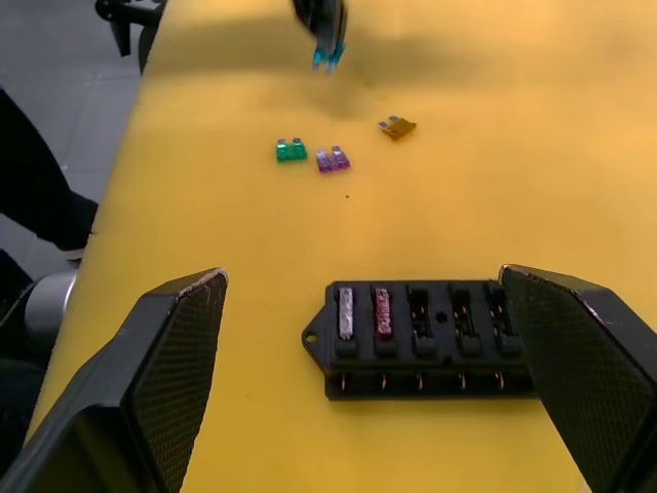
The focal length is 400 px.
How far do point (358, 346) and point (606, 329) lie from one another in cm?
11.3

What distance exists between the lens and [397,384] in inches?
7.21

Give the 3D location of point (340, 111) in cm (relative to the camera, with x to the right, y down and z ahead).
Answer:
(0.7, -9.9, 29.4)

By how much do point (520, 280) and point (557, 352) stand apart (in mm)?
20

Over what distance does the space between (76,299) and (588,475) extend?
0.795 feet

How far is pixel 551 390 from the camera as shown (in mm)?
83

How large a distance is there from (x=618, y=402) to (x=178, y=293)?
0.078 m

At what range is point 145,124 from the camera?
30.0 cm

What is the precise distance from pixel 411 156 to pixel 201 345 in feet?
0.723

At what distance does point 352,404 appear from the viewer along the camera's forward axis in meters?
0.187

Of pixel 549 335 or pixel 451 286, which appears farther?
pixel 451 286

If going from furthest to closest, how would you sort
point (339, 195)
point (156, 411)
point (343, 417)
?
point (339, 195)
point (343, 417)
point (156, 411)

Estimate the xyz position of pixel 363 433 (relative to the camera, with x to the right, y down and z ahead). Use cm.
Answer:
(1.5, 8.4, 17.9)

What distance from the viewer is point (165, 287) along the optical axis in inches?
3.19

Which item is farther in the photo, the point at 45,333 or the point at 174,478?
the point at 45,333

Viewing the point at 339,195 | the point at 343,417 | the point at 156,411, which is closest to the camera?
the point at 156,411

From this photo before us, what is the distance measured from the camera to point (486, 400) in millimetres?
185

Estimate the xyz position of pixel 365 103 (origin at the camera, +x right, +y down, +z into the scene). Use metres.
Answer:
(0.027, -0.107, 0.299)

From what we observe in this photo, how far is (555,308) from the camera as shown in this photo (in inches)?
3.15

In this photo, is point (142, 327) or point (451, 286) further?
point (451, 286)

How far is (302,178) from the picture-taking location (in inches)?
10.29

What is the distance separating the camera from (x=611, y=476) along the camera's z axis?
0.066 meters
